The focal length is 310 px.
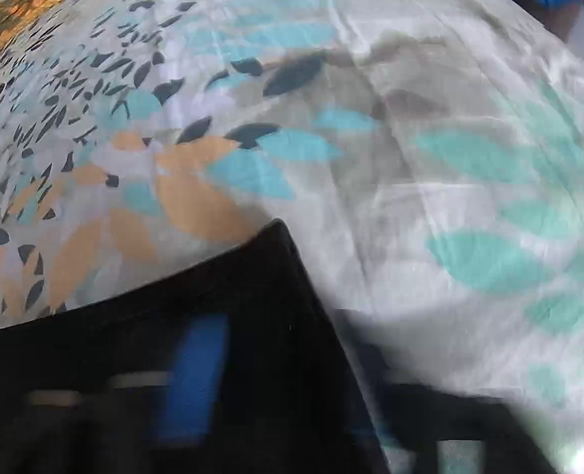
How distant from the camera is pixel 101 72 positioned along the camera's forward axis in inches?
7.97

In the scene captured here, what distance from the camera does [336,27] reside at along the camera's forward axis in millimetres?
181

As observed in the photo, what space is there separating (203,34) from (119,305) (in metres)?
0.205

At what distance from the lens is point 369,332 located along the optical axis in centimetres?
11.1

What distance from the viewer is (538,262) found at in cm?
10.9

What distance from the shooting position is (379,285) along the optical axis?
0.117 meters

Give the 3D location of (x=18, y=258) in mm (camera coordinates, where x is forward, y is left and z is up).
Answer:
(145, 180, -14)

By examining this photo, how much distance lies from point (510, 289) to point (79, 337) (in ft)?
0.644

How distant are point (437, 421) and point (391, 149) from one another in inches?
4.68

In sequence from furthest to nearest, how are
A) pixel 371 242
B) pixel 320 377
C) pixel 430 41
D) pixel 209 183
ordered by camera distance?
pixel 430 41 > pixel 209 183 > pixel 371 242 > pixel 320 377

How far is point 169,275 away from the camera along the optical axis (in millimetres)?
129

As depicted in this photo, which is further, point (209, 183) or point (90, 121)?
point (90, 121)

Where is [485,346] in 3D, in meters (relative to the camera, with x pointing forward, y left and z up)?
(0.101, -0.079, -0.043)

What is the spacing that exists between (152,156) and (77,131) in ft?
0.288

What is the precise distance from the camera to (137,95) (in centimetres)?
17.9

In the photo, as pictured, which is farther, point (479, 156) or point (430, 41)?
point (430, 41)

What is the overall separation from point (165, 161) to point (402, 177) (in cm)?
12.0

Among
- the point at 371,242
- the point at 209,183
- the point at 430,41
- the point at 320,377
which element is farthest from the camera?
the point at 430,41

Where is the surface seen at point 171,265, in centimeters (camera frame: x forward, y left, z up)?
(13.1, 5.4, -1.3)

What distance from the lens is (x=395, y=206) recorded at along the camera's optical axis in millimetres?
128

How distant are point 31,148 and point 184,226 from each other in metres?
0.185

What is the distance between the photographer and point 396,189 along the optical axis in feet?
0.430

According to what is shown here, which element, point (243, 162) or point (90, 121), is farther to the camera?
point (90, 121)
